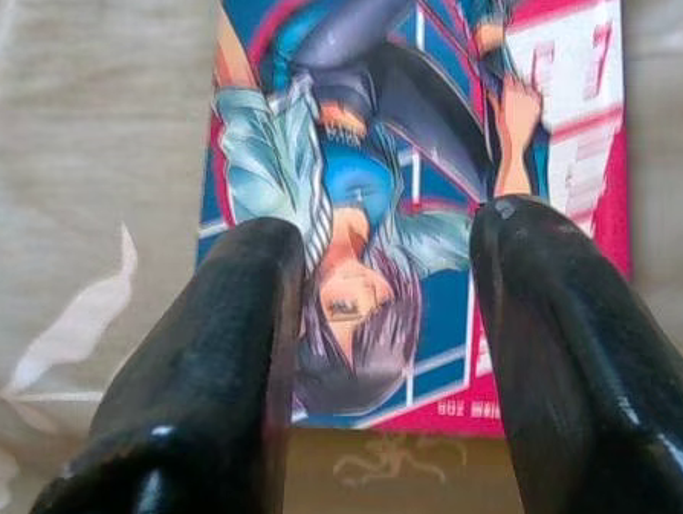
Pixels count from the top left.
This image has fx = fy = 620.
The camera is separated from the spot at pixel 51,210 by 233 mm.
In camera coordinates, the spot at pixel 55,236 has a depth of 231 mm.
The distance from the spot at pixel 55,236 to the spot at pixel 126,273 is 32 mm.
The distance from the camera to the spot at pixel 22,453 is 228 mm.
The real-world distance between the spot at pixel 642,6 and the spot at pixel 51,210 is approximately 226 mm.
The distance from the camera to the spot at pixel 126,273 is 222 mm.
